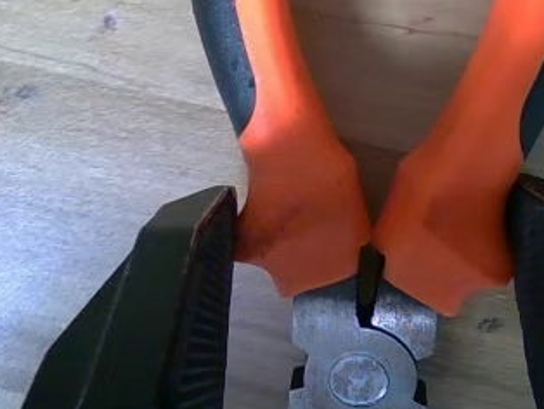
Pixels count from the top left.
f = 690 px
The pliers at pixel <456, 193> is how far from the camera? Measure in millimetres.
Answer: Approximately 91 millimetres.
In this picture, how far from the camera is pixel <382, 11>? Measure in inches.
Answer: Approximately 4.0 inches.
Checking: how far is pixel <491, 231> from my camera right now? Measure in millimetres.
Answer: Approximately 95 millimetres.
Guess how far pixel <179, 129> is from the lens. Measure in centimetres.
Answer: Approximately 11.0 centimetres.
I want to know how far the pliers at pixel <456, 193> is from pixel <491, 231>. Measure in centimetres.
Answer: Approximately 0.9 centimetres.
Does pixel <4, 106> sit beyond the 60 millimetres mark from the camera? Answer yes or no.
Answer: Yes.
